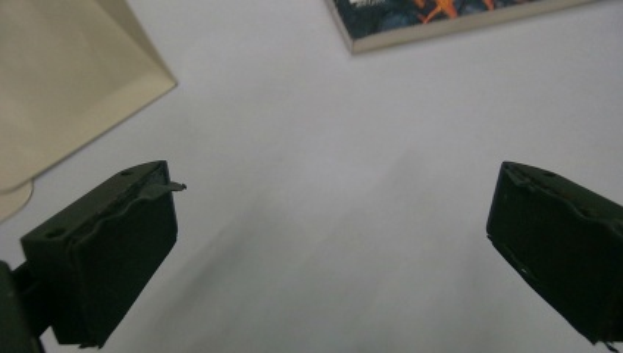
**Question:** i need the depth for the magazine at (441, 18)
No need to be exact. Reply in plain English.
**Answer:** The depth is 164 millimeters.

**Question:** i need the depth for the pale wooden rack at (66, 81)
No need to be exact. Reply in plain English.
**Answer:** The depth is 150 millimeters.

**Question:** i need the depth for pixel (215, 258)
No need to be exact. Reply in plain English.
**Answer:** The depth is 122 millimeters.

